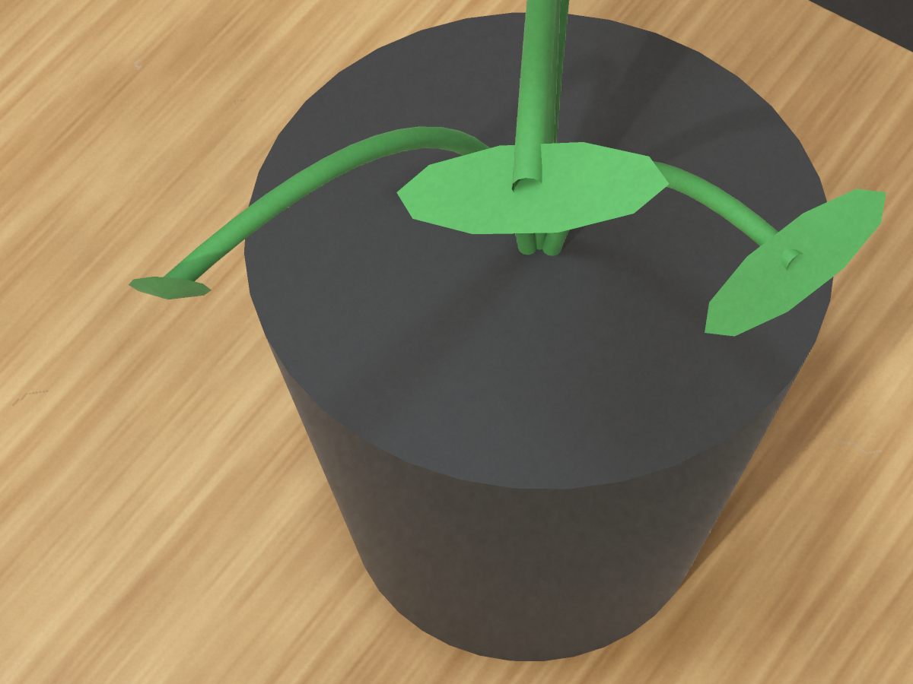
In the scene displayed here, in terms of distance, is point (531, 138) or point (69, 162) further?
point (69, 162)

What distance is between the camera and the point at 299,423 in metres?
0.631

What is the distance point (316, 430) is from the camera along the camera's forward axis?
525 mm

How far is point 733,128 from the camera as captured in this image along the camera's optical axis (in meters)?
0.543

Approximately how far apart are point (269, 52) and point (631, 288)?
8.26 inches

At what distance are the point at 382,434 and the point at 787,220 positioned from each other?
0.098m

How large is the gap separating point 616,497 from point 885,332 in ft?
0.550

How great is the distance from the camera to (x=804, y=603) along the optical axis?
1.977ft

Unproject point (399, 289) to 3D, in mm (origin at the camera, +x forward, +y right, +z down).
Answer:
(519, -12, -11)

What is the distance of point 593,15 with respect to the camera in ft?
2.313

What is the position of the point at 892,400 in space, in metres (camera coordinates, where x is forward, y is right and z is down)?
(0.635, 0.109, 0.015)

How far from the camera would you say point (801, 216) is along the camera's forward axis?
1.447ft

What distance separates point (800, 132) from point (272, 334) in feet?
0.721

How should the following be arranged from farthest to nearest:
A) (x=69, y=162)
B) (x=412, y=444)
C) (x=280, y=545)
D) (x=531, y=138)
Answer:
(x=69, y=162) → (x=280, y=545) → (x=412, y=444) → (x=531, y=138)

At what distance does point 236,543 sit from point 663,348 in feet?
0.478

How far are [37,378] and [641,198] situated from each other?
362 millimetres

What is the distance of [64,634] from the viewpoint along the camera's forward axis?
0.598m

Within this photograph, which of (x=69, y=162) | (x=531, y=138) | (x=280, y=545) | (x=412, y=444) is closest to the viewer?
(x=531, y=138)

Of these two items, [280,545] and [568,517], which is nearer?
[568,517]

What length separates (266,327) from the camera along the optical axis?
1.685 feet

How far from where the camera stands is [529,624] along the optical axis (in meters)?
0.569

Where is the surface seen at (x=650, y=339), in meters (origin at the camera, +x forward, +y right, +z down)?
(0.512, 0.039, -0.001)
